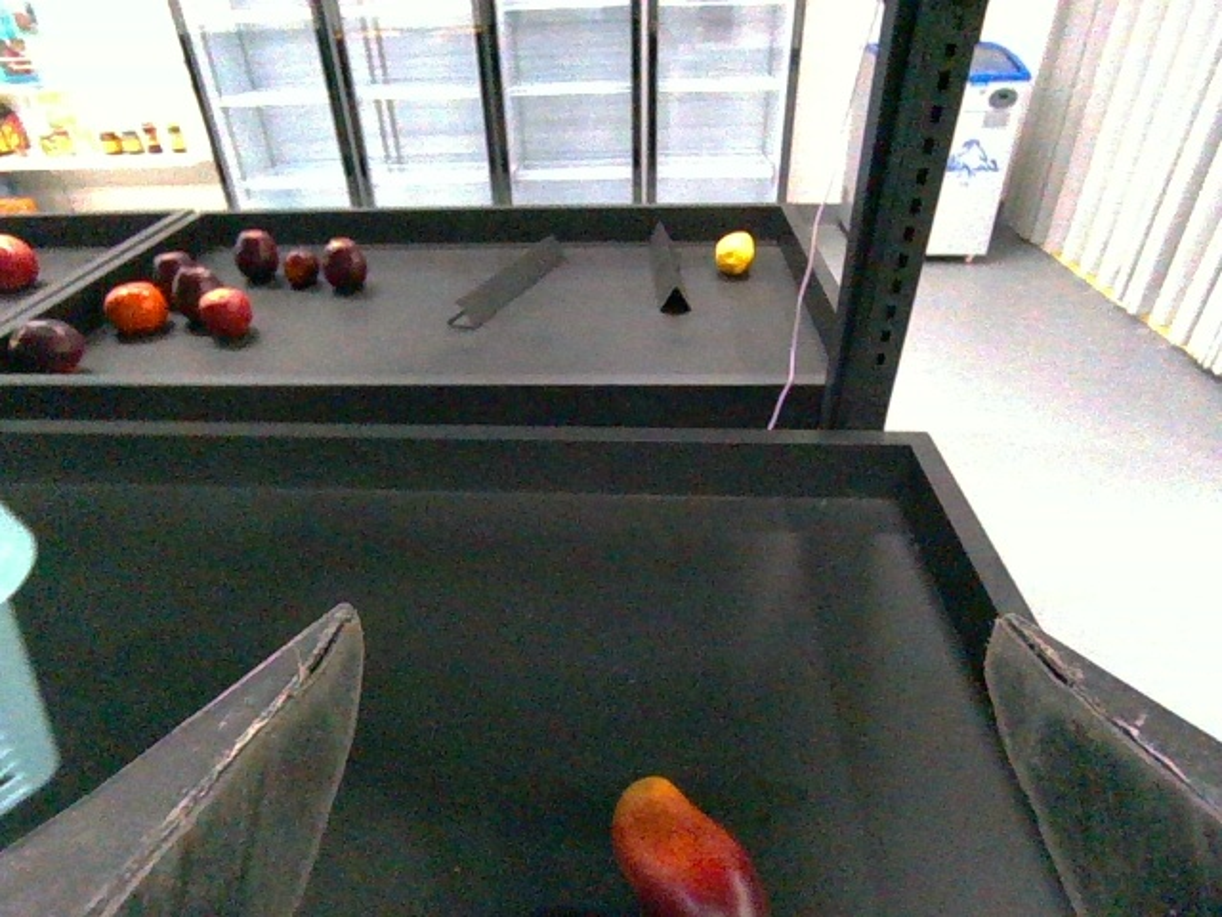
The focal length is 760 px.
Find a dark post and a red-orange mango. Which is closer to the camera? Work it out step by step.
Dark post: at (917, 191), depth ≈ 66.4 cm
Red-orange mango: at (676, 860), depth ≈ 44.2 cm
Comparison: 44.2 < 66.4
Closer to the camera: red-orange mango
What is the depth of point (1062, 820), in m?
0.085
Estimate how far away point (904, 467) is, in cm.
79.3
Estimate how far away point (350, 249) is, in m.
1.314
